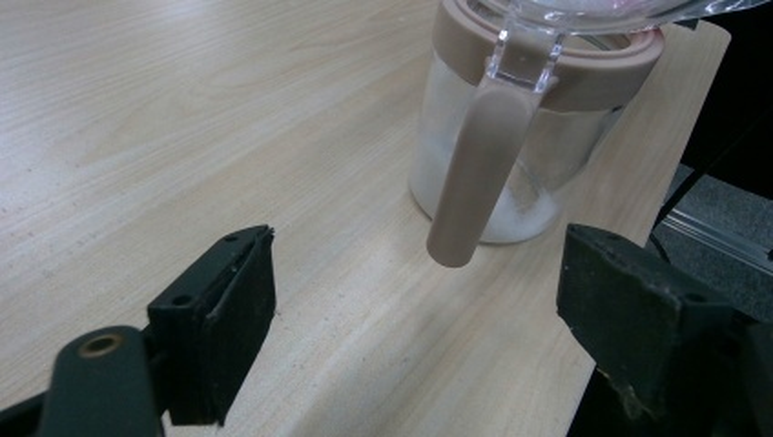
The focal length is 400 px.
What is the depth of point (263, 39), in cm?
29.8
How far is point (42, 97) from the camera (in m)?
0.221
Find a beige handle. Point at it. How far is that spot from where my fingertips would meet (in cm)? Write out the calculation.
Where the fingertips would meet: pixel (422, 241), depth ≈ 11.2 cm
Beige handle: pixel (504, 106), depth ≈ 10.9 cm
Forward = object depth - fingertip depth = 10.9 - 11.2 = -0.3 cm
Right of the fingertips ≈ 2.2 cm
Down from the fingertips ≈ -3.7 cm
Distance = √(forward² + right² + down²) = √((-0.3)² + 2.2² + (-3.7)²) = 4.3 cm
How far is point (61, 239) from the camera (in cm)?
16.2
